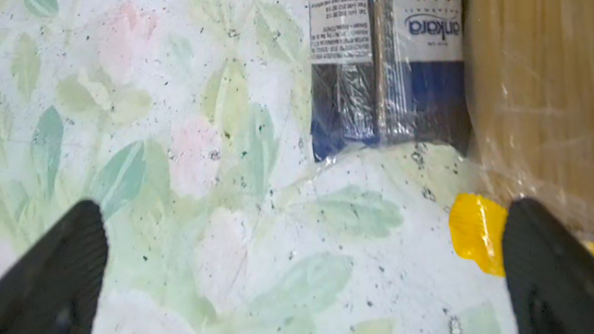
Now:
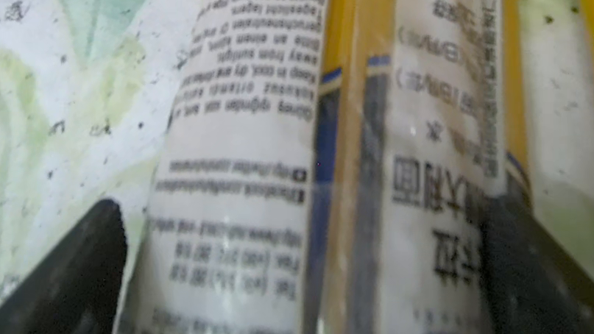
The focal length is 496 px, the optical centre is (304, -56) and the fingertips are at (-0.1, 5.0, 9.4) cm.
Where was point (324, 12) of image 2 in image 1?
out of view
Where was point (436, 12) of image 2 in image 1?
out of view
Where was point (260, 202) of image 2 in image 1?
out of view
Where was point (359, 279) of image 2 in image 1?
[386, 4]
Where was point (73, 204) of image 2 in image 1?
[248, 3]
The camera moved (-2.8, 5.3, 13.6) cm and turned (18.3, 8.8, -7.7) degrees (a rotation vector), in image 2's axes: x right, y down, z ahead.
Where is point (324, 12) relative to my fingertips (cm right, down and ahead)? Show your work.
In image 1: out of view, so can't triangulate
Estimated depth: about 9.3 cm
Right of the camera = (x - centre x) * depth / focal length = (324 - 304) * 9.3 / 496 = 0.4 cm
Down from the camera = (y - centre y) * depth / focal length = (12 - (-56)) * 9.3 / 496 = 1.3 cm
Offset = (right, down, depth) - fingertips = (0.4, 1.3, 9.3) - (-0.1, 5.0, 9.4) = (0.5, -3.7, -0.1) cm
Between the fingers? no
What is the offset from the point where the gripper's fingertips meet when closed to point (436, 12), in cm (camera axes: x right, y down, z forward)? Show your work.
In image 1: out of view, so can't triangulate
Estimated depth: about 9.3 cm
Right of the camera = (x - centre x) * depth / focal length = (436 - 304) * 9.3 / 496 = 2.5 cm
Down from the camera = (y - centre y) * depth / focal length = (12 - (-56)) * 9.3 / 496 = 1.3 cm
Offset = (right, down, depth) - fingertips = (2.5, 1.3, 9.3) - (-0.1, 5.0, 9.4) = (2.6, -3.7, -0.1) cm
Between the fingers? no
